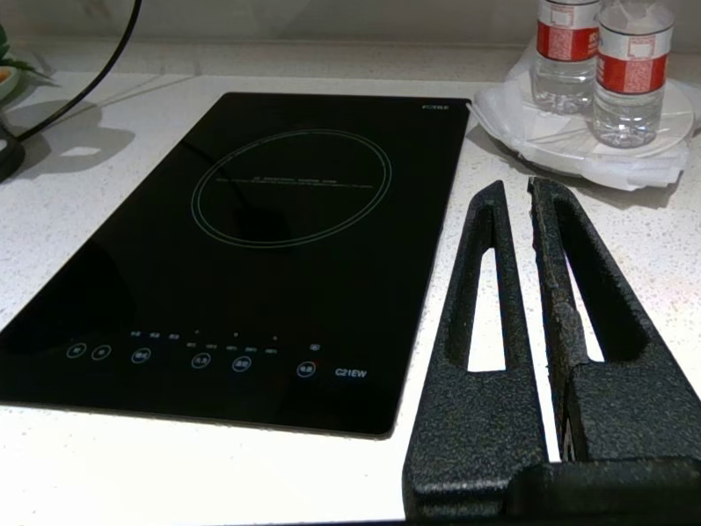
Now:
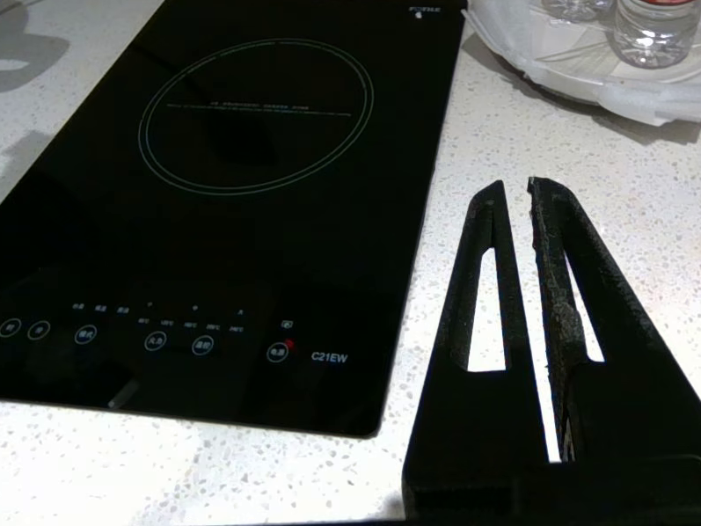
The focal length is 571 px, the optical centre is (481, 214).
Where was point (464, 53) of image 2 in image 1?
[468, 140]
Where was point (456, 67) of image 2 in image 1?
[462, 151]
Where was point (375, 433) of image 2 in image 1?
[389, 432]
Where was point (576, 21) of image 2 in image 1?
[562, 113]
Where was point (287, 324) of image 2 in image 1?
[315, 347]
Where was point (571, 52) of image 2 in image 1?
[557, 135]
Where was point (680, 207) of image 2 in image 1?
[653, 256]
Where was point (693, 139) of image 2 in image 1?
[663, 204]
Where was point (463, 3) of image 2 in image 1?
[467, 101]
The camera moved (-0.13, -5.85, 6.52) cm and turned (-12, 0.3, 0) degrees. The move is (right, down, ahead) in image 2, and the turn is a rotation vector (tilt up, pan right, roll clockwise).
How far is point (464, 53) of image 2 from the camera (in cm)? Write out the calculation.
Same point in image 1: (468, 140)
Lens distortion: small
With the camera's turn undone = (468, 140) rotated by (12, -0.3, 0) degrees = (464, 13)
Shift in y = 13 - 53 = -40 px
Pixels from centre = 13 - 214 = -201 px
Depth = (focal length * move down - pixels from centre * move ahead) / shift = (571 * (-5.85) - (-201) * 6.52) / (-40) = (-3340.35 - (-1310.52)) / (-40) = -2029.83 / (-40) = 50.7 cm
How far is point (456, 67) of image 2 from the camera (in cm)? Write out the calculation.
Same point in image 1: (462, 151)
Lens distortion: small
With the camera's turn undone = (462, 151) rotated by (12, -0.3, 0) degrees = (458, 25)
Shift in y = 25 - 67 = -42 px
Pixels from centre = 25 - 214 = -189 px
Depth = (focal length * move down - pixels from centre * move ahead) / shift = (571 * (-5.85) - (-189) * 6.52) / (-42) = (-3340.35 - (-1232.28)) / (-42) = -2108.07 / (-42) = 50.2 cm
